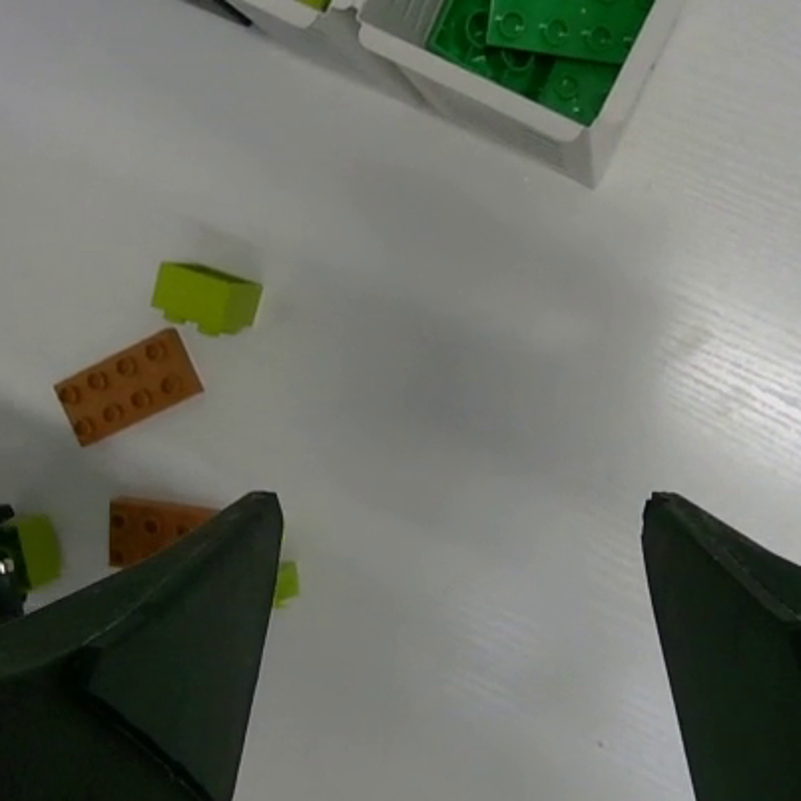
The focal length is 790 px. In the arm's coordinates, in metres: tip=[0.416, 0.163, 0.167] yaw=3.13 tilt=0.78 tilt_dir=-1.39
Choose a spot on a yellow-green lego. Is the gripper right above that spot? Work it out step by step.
Yellow-green lego: pixel (196, 293)
Spot straight below the gripper: (543, 404)
Gap right in the image ≈ -0.137 m
Gap up in the image ≈ 0.045 m
Image right, in the arm's axes = (cos(yaw), sin(yaw)) = (cos(3.13), sin(3.13)) = (-1.000, 0.012)
Image up, in the arm's axes = (-sin(yaw), cos(yaw)) = (-0.012, -1.000)
Move = gap right × image right + gap up × image up = -0.137 × (-1.000, 0.012) + 0.045 × (-0.012, -1.000) = (0.136, -0.047) m
Target = tip + move = (0.416, 0.163) + (0.136, -0.047) = (0.552, 0.116) m
Length of the move = √(0.136² + (-0.047)²) = 0.144 m
Lined up (within 0.02 m)? 0.144 ≥ 0.02, so no
